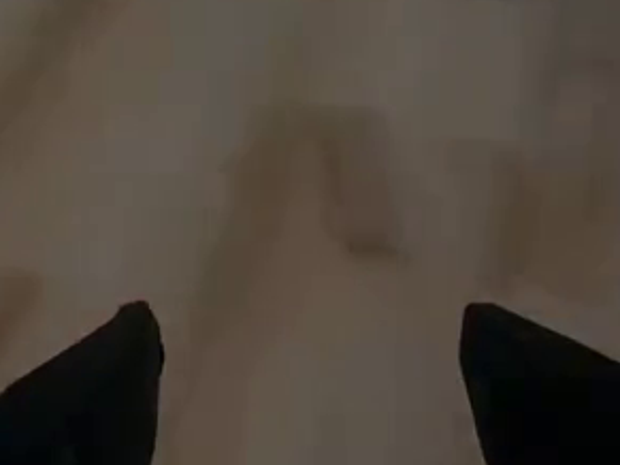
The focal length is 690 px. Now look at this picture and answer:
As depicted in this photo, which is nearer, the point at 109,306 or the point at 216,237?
the point at 109,306

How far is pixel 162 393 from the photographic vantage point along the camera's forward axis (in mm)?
287

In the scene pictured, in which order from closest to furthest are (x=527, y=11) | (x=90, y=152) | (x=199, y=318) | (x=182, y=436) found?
(x=182, y=436)
(x=199, y=318)
(x=90, y=152)
(x=527, y=11)

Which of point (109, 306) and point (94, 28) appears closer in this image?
point (109, 306)

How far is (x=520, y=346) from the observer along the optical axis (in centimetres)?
9.1

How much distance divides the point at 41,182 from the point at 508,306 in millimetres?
230

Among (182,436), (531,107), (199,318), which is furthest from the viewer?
(531,107)

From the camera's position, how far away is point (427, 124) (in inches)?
14.69

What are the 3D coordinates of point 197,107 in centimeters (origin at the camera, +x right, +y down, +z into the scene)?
(-5.8, -6.4, 35.0)

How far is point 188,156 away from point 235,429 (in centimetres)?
13.3

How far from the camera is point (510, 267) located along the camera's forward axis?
1.131 feet

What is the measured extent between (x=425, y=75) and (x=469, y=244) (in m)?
0.103

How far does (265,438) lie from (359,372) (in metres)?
0.051

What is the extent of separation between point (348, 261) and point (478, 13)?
186 millimetres

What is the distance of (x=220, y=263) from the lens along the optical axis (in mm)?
317

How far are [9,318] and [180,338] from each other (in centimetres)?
7.3

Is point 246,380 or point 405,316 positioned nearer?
point 246,380

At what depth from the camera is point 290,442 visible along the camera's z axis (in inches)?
11.36

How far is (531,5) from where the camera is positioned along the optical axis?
1.399 feet

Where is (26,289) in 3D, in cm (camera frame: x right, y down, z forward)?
(-12.4, 2.5, 29.4)

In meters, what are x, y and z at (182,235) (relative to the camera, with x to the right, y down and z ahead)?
(-0.060, 0.001, 0.319)

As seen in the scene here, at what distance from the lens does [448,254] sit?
0.341m

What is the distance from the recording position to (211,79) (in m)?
0.359
